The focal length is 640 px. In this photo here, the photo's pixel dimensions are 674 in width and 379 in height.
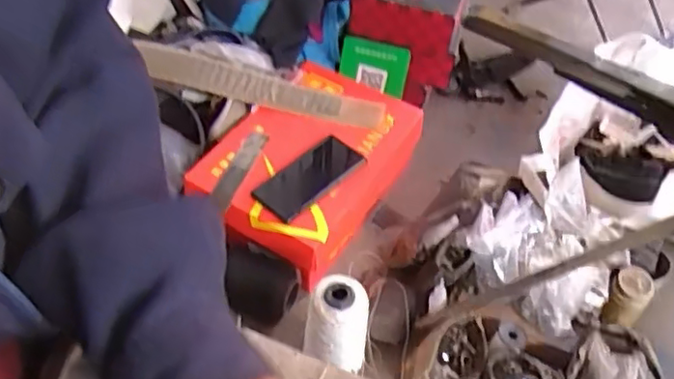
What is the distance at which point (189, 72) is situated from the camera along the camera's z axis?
0.894 m

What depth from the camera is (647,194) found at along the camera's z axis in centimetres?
86.7

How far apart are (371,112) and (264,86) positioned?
0.514ft

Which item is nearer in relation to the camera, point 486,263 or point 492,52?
point 486,263

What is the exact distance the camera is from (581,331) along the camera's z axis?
2.517 ft

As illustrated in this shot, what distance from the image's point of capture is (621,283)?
803 millimetres

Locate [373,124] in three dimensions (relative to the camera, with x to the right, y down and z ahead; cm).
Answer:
(5.1, -9.2, 90.7)

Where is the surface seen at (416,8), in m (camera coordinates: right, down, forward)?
(0.114, -0.258, 0.917)

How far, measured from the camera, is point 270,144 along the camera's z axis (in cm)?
87.5

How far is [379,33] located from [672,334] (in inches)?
22.49

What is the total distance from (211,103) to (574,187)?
49.6cm

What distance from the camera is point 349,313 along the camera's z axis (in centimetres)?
69.3

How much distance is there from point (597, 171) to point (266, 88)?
0.484 m

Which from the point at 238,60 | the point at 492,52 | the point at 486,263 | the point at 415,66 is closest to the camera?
the point at 486,263

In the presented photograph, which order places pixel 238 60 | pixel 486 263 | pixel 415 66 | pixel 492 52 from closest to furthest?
pixel 486 263 < pixel 238 60 < pixel 415 66 < pixel 492 52

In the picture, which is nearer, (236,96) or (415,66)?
(236,96)

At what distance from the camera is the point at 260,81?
0.906 metres

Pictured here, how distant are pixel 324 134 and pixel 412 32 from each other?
0.210m

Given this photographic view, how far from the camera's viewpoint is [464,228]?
801 mm

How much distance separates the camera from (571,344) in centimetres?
76.9

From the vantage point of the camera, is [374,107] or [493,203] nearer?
[493,203]

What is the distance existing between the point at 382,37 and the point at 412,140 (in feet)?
0.559

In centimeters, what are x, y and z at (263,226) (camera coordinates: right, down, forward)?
(-9.3, 4.7, 80.8)
